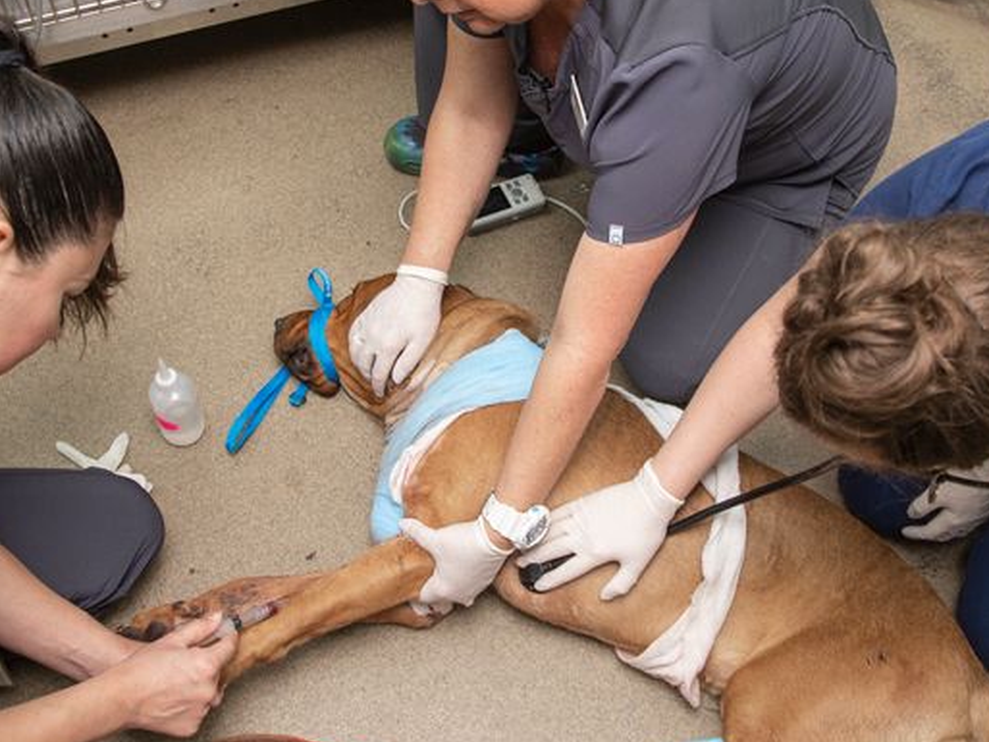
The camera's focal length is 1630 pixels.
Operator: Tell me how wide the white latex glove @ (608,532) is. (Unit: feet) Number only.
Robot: 0.4
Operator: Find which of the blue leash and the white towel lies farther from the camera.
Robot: blue leash
